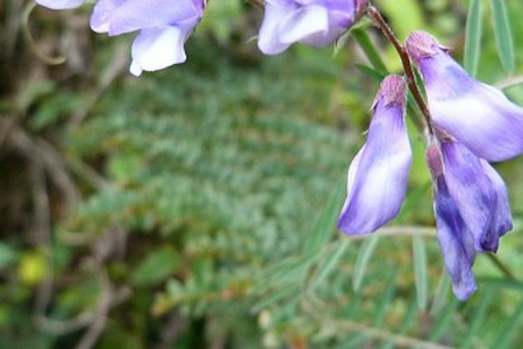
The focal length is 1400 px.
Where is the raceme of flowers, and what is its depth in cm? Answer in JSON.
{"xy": [286, 20], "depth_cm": 13.8}
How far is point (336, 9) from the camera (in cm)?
13.8
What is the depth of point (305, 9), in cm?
13.8
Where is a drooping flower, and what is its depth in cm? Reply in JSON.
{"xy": [466, 208], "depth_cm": 14.7}
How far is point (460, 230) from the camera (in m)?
0.152
